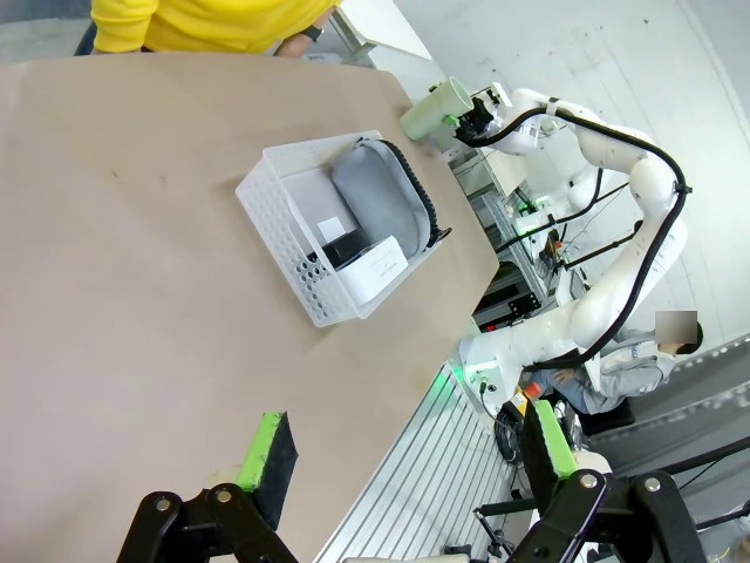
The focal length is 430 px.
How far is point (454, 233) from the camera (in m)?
0.92
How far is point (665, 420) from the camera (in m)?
2.08
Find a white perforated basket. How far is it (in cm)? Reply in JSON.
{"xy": [266, 199], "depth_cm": 45.3}
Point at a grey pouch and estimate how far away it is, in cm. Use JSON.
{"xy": [373, 176], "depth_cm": 61.0}
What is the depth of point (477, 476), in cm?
90.7
